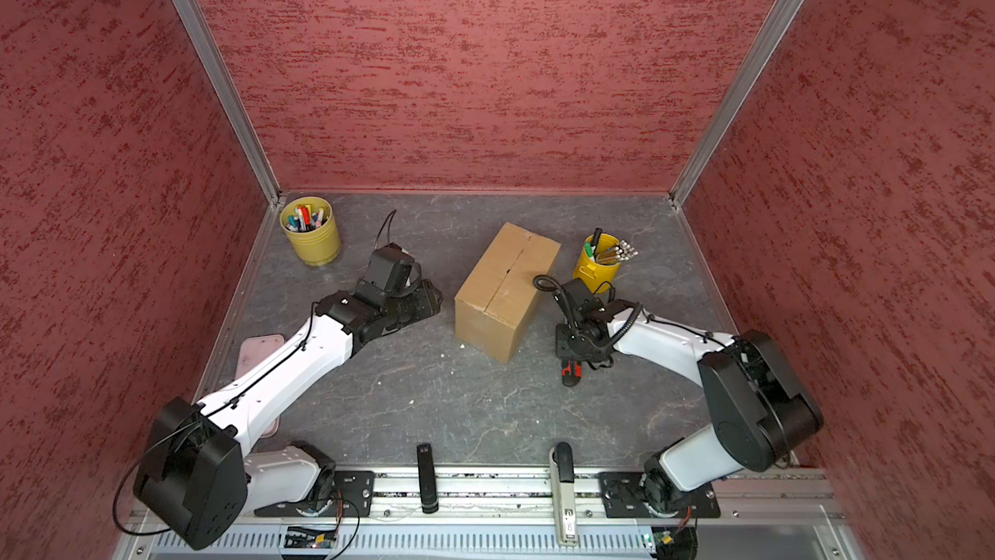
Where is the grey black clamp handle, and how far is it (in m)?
(561, 454), 0.750 m
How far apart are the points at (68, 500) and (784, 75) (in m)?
1.463
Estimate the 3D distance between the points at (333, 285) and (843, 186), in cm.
105.0
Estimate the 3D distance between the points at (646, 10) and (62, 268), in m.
1.100
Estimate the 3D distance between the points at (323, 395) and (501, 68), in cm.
80.1
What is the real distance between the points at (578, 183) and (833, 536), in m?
0.894
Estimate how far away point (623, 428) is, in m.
0.839
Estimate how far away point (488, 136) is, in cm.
110.7
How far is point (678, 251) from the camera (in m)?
1.112
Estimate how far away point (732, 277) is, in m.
1.042
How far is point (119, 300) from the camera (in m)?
0.702
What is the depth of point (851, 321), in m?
0.727
